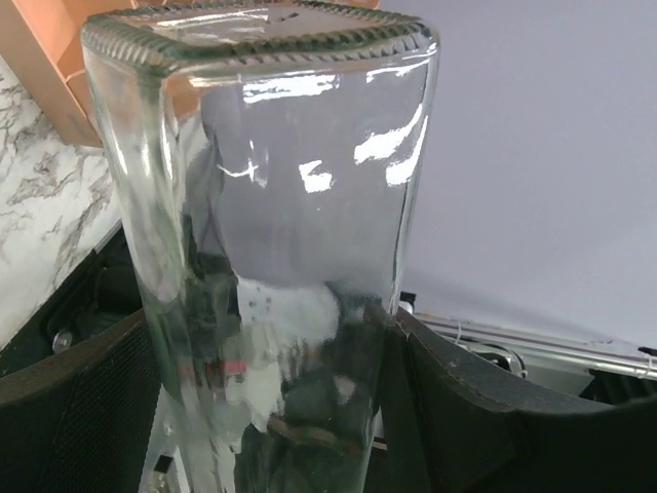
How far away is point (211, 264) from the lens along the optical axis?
0.283ft

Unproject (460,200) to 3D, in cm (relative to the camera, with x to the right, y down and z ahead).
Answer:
(20.6, -7.2, 71.9)

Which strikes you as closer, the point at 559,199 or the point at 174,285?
the point at 174,285

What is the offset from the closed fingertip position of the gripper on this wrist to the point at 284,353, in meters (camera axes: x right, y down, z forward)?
(0.009, 0.005, -0.044)

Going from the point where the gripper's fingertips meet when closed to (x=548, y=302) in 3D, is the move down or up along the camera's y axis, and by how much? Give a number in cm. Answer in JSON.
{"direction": "down", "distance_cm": 7.8}

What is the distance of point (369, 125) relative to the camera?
0.083 metres

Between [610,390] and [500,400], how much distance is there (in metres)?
0.972

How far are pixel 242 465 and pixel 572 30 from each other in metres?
0.636

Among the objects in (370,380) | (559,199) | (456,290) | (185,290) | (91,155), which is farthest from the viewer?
(456,290)

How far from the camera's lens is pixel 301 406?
4.50 inches

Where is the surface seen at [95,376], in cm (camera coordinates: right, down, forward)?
(-4.5, 2.5, 8.2)

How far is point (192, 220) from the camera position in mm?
80

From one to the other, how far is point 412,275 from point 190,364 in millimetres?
745

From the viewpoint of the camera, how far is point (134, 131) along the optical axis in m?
0.074

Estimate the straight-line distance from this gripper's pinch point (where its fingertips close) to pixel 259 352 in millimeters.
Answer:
47

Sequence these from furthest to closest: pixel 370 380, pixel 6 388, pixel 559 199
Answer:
1. pixel 559 199
2. pixel 370 380
3. pixel 6 388

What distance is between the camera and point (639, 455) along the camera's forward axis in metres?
0.042

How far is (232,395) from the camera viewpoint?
10.6 cm

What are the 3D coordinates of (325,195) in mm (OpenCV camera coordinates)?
(-1, -10, 87)

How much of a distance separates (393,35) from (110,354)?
84 mm

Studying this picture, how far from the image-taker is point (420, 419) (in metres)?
0.092

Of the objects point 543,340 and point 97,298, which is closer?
point 97,298

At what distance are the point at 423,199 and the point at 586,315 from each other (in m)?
0.369

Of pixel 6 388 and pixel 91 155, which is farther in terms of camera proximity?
pixel 91 155

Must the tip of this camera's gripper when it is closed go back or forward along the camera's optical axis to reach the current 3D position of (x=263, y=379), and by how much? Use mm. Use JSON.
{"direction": "back", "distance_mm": 42}

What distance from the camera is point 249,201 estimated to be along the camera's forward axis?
3.19 inches
